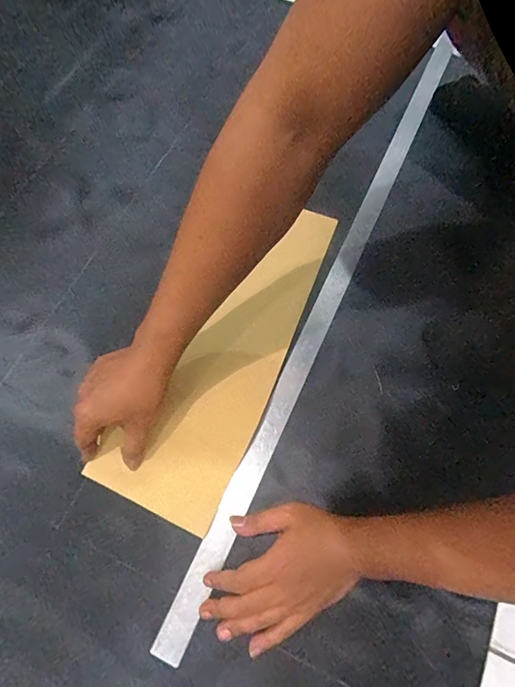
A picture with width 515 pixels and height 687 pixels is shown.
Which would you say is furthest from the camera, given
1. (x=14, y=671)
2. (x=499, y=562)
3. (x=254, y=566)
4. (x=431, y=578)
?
(x=14, y=671)

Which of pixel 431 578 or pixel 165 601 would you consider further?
pixel 165 601

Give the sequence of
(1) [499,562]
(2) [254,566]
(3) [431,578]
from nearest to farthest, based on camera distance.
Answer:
(1) [499,562]
(3) [431,578]
(2) [254,566]

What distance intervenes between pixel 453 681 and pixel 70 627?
41.4 centimetres

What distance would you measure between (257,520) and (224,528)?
1.63 inches

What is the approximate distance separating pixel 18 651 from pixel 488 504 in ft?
1.736

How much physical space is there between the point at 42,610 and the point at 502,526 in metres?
0.508

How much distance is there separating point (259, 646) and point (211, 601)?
0.061 meters

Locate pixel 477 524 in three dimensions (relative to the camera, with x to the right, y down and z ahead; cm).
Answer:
(17.6, 14.5, 32.2)

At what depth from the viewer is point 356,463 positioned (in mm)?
475

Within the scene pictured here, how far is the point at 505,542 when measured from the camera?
300 mm

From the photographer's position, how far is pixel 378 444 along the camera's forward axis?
47.9 cm

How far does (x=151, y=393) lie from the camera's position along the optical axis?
0.371 metres

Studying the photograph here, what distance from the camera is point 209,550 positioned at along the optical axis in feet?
1.365

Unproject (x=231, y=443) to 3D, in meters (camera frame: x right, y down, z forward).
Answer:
(-0.030, 0.113, 0.446)

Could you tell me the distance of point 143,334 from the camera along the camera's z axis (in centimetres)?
36.2

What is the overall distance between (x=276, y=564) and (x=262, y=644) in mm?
78

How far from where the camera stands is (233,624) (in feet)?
1.249

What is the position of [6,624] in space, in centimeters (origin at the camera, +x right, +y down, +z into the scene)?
(-29.6, 33.2, 47.0)

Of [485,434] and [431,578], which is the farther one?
[485,434]

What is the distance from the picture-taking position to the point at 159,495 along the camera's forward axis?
434 mm

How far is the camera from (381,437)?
1.573ft

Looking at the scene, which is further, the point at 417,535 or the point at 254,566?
the point at 254,566
